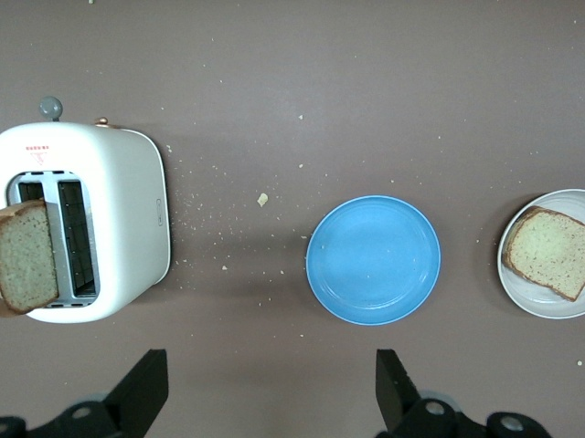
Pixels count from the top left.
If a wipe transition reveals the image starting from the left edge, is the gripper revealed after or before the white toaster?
after
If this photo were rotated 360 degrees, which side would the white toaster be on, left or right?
left
